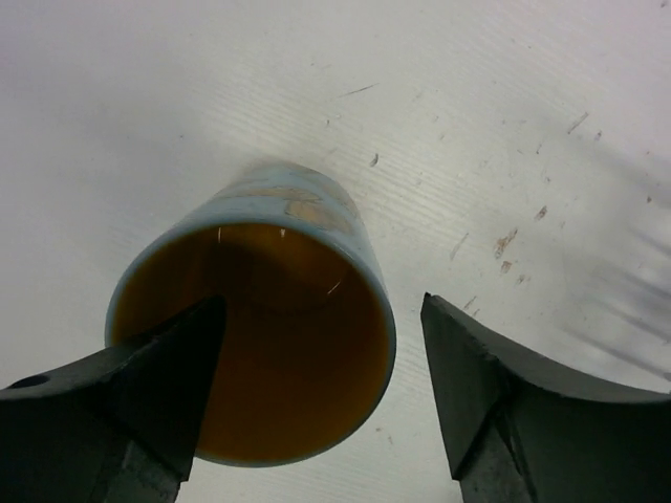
Operator: How far off is the spot at pixel <434, 96> from whoever took this picture, in mm? Roughly is fine. Write numbers in words.
Robot: two hundred twenty-four millimetres
Operator: How far off is the spot at pixel <425, 284> from whoever took this picture, in mm? Roughly is fine. Write numbers in words.
Robot: two hundred forty-seven millimetres
Operator: How far off is the spot at pixel <592, 215> from whoever took this picture, in mm? Roughly is fine. Write numbers in words.
Robot: two hundred fifty millimetres
Operator: How far off is the spot at pixel <180, 464> from whoever took this picture, in mm? Roughly is fine. Write numbers in words.
Robot: one hundred ten millimetres
Operator: How far off is the spot at pixel <93, 155> from whoever took this picture, in mm? Roughly is fine. Write numbers in words.
Robot: two hundred eleven millimetres
